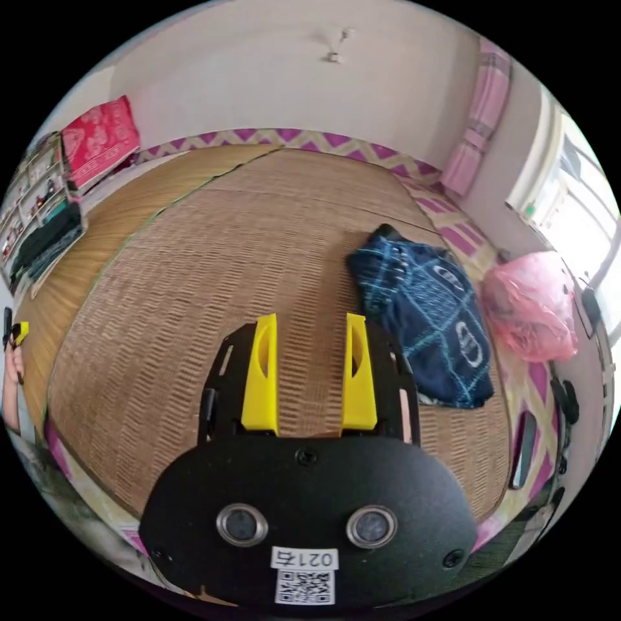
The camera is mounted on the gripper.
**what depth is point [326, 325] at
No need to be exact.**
30 centimetres

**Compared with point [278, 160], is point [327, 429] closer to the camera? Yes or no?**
yes

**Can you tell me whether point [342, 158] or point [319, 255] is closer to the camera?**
point [319, 255]

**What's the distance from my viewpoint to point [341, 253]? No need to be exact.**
42 centimetres

